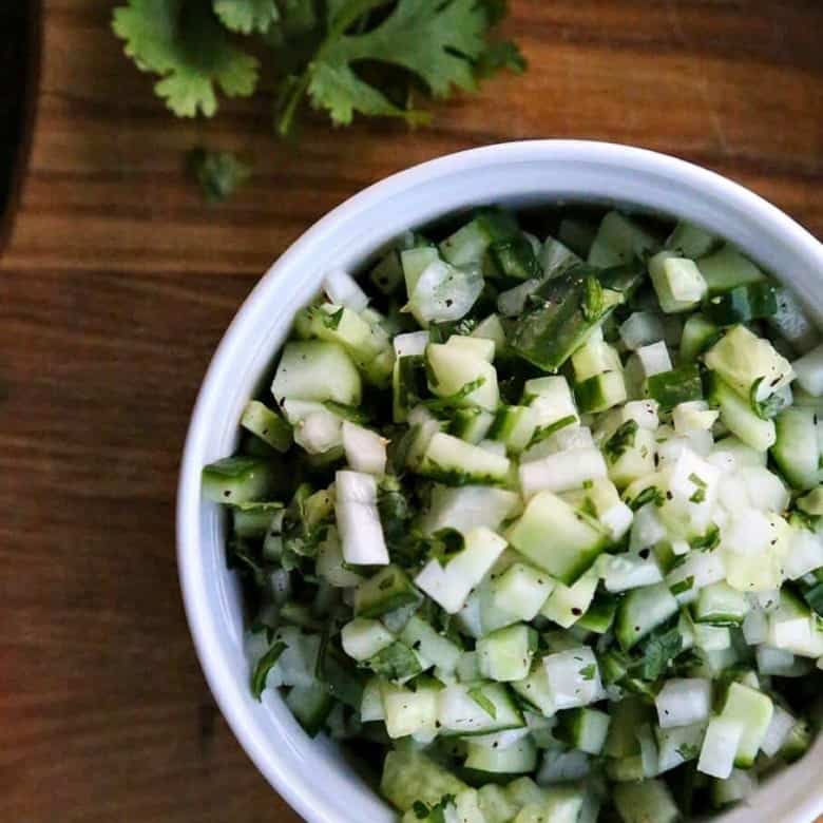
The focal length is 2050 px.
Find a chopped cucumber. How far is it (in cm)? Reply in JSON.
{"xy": [566, 539], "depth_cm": 28.8}
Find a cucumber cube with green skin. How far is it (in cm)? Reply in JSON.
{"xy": [565, 318], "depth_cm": 30.1}
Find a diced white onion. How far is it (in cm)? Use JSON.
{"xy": [359, 519], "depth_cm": 29.4}
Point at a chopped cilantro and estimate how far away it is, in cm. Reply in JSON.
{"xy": [266, 668], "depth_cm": 30.9}
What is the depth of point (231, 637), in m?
0.314
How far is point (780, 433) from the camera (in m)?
0.307
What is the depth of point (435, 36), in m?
0.332
